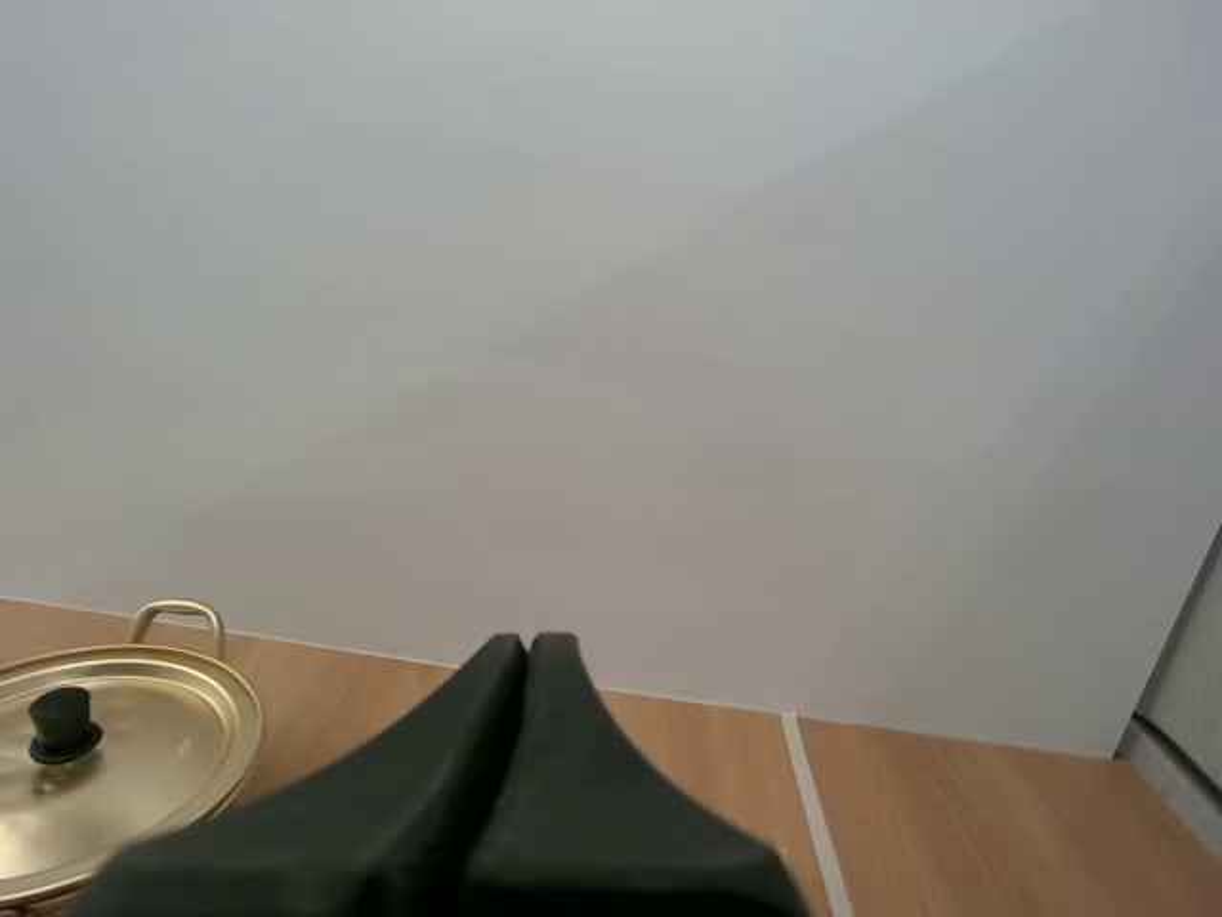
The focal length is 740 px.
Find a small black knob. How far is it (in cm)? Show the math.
Location: (65, 734)
Edges: (49, 691), (71, 758)
Span in the image = √((71 - 49)² + (758 - 691)²) = 71 px
True span ≈ 3.3 cm
Depth = focal length × true span / span in the image = 740 × 3.3 / 71 = 34.4 cm
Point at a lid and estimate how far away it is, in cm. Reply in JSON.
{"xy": [128, 740], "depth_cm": 35.6}
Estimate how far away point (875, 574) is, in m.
0.524
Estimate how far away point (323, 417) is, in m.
0.500
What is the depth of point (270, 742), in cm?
46.8
